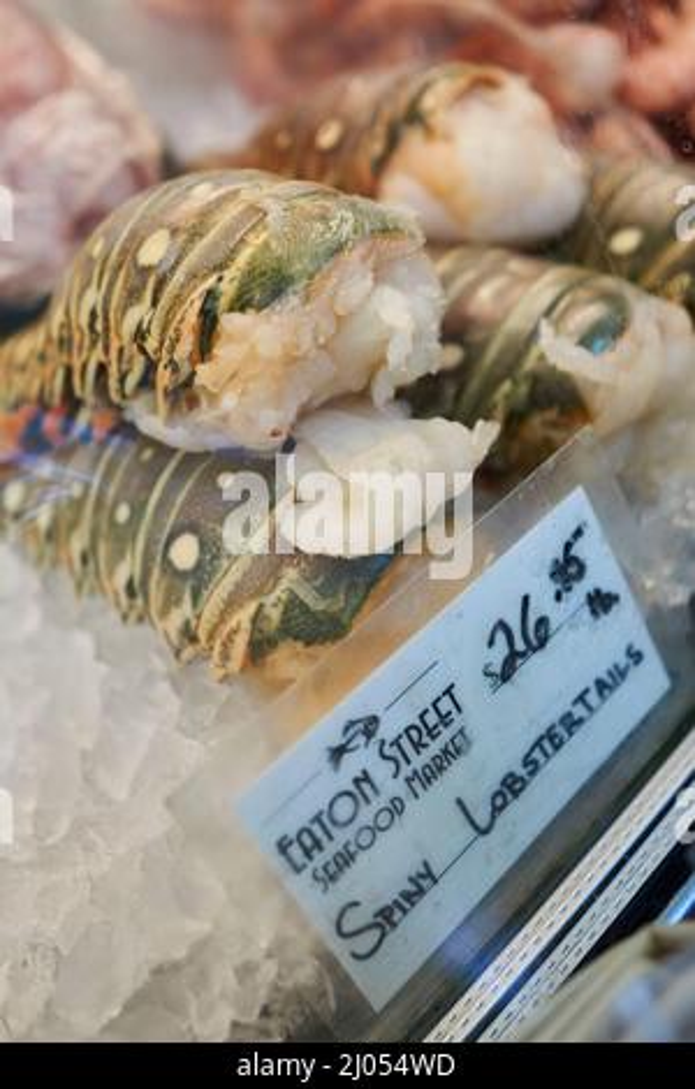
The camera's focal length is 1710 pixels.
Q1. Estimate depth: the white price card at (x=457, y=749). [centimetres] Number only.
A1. 35.3

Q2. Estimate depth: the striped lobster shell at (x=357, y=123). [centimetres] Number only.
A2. 47.1

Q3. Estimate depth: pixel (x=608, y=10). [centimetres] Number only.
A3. 43.5

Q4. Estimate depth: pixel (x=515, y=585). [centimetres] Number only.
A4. 35.9

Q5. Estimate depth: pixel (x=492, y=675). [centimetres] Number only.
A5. 35.6

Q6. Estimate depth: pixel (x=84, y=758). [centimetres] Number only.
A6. 37.9

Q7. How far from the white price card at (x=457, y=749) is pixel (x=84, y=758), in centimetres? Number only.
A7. 8.5

